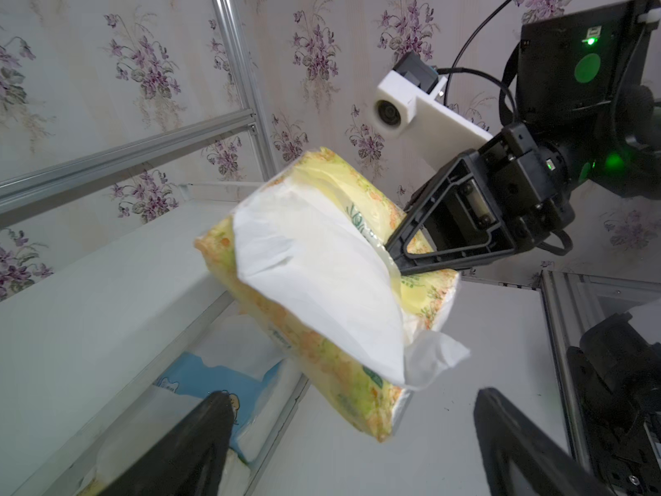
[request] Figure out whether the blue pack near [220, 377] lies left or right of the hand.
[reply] left
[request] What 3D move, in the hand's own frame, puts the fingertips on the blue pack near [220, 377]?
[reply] left 5.3 inches; down 5.9 inches; forward 5.1 inches
